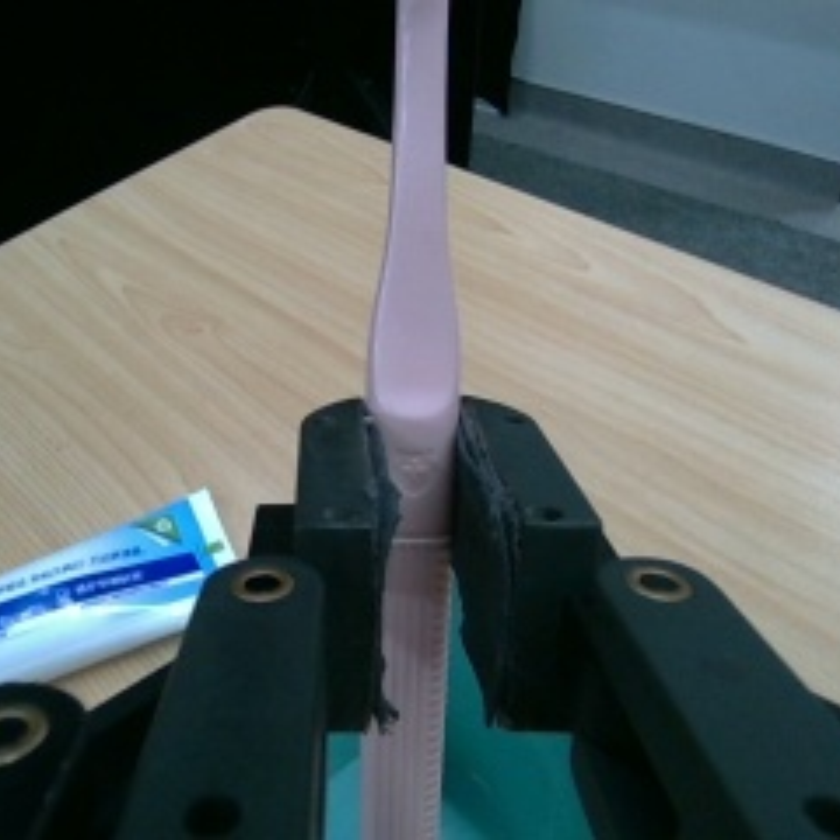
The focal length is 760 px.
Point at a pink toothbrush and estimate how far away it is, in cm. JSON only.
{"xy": [421, 537], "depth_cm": 9.5}
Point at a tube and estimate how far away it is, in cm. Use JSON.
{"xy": [96, 600], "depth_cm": 26.4}
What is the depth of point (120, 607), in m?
0.26
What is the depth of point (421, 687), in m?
0.10
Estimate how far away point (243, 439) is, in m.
0.34
